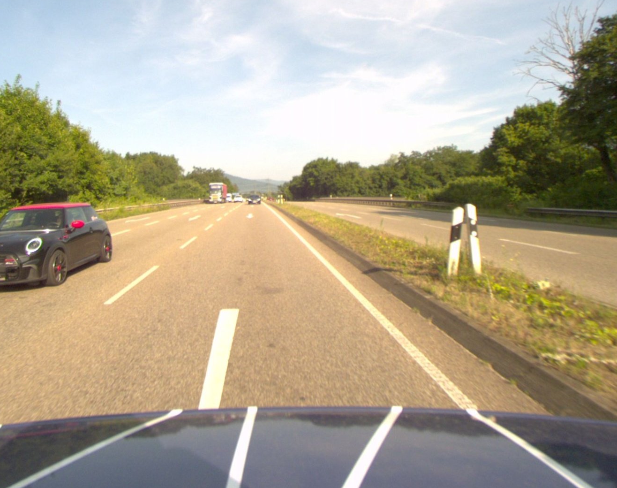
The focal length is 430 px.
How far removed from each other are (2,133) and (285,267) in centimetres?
1927

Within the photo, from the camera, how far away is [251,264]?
9694 mm

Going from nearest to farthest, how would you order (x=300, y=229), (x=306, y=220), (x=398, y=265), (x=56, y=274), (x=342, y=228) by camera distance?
1. (x=56, y=274)
2. (x=398, y=265)
3. (x=342, y=228)
4. (x=300, y=229)
5. (x=306, y=220)

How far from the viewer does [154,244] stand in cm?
1381

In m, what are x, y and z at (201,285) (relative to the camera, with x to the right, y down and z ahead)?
(-2.02, 0.73, 7.72)

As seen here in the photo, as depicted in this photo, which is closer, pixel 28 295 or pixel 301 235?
pixel 28 295

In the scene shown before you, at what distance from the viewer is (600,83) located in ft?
82.3

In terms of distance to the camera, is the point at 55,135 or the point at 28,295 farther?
the point at 55,135

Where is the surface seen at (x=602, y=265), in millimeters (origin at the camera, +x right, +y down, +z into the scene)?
(5945, 358, 9916)

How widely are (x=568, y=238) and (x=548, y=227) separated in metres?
5.50

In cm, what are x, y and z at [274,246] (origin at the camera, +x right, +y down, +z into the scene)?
(-117, 3, 1292)

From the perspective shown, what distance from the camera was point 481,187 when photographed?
124ft

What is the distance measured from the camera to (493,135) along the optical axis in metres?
45.5

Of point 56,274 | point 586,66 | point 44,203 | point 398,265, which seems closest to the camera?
point 56,274

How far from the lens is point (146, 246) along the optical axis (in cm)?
1329

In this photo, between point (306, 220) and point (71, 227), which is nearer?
point (71, 227)

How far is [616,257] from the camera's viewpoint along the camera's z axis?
11.2 metres

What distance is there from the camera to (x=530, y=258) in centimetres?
1049

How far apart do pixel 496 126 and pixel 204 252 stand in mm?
40975

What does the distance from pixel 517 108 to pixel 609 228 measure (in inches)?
1063

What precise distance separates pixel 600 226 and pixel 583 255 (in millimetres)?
11370

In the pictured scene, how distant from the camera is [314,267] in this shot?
30.5ft

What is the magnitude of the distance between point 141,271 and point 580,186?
27.6 metres
